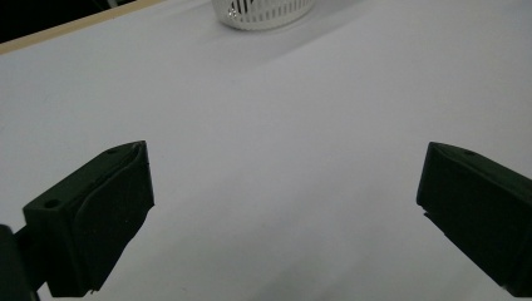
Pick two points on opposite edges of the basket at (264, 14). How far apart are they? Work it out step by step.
True span ≈ 9.7 cm
Opposite edges: (216, 15), (303, 15)
Apparent span = 303 - 216 = 87 px
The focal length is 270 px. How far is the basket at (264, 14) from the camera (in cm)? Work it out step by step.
Depth = focal length * true span / apparent span = 270 * 9.7 / 87 = 30.1 cm
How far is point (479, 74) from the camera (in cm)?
22.3
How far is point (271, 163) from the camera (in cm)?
17.7
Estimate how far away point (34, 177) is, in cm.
18.1
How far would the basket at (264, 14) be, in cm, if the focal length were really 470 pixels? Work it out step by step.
Depth = focal length * true span / apparent span = 470 * 9.7 / 87 = 52.4 cm
